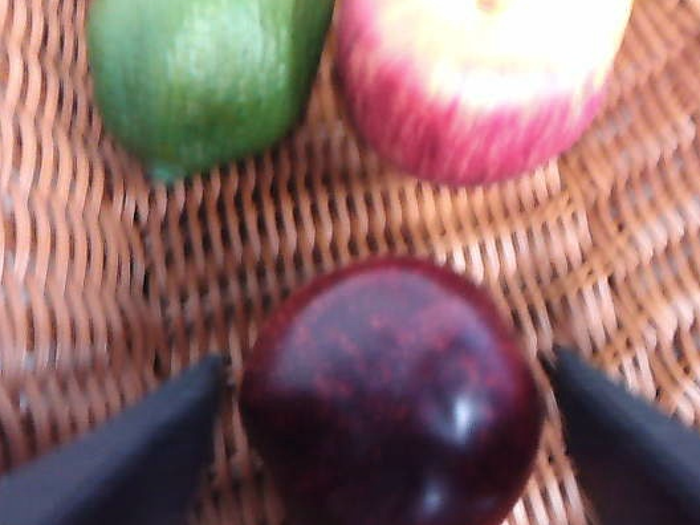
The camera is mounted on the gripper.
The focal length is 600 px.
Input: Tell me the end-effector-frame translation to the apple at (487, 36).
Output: right 19 millimeters / up 63 millimeters / forward 28 millimeters
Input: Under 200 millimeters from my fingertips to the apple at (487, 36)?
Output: yes
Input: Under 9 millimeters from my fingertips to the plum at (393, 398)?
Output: no
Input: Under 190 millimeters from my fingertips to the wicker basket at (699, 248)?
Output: yes
